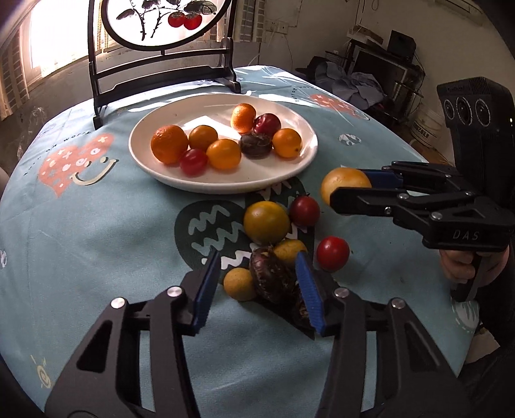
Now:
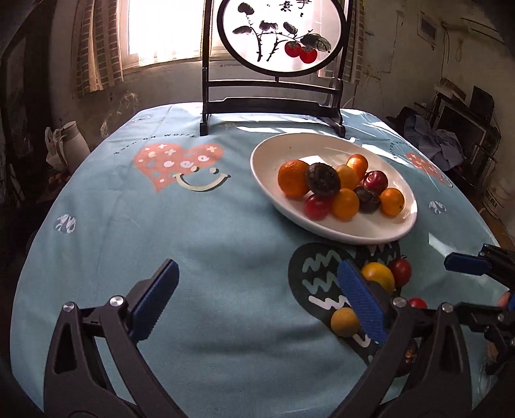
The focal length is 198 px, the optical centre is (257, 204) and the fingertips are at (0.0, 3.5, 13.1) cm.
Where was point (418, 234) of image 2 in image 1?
[328, 169]
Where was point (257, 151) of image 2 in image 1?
[137, 128]
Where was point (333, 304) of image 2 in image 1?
[230, 262]
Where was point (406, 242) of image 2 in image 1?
[314, 179]
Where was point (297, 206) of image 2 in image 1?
[175, 170]
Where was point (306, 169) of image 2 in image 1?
[179, 131]
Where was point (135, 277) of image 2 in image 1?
[54, 283]
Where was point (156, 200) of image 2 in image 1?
[58, 205]
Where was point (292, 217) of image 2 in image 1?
[169, 182]
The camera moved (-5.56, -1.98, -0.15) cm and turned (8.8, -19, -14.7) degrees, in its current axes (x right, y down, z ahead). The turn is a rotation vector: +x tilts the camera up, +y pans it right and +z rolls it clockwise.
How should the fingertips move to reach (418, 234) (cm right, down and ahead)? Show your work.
In image 1: (328, 169)
Lens distortion: too large to triangulate
Depth by eye ≈ 21.4 cm
Right of the camera ≈ 23.3 cm
Down from the camera ≈ 4.4 cm
From the fingertips = (right, down, depth) − fingertips = (23.3, 4.4, 21.4) − (0.0, 3.5, 13.1) = (23.3, 0.9, 8.3) cm
Would closing now pinch that exact spot? no
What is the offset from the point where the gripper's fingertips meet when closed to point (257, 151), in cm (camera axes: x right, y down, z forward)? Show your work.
In image 1: (137, 128)
Lens distortion: too large to triangulate
Depth by eye ≈ 28.0 cm
Right of the camera = (x − centre x) × depth / focal length = (257 − 257) × 28.0 / 198 = 0.0 cm
Down from the camera = (y − centre y) × depth / focal length = (151 − 204) × 28.0 / 198 = -7.5 cm
From the fingertips = (right, down, depth) − fingertips = (0.0, -7.5, 28.0) − (0.0, 3.5, 13.1) = (0.0, -11.0, 14.9) cm
Would closing now pinch that exact spot? no
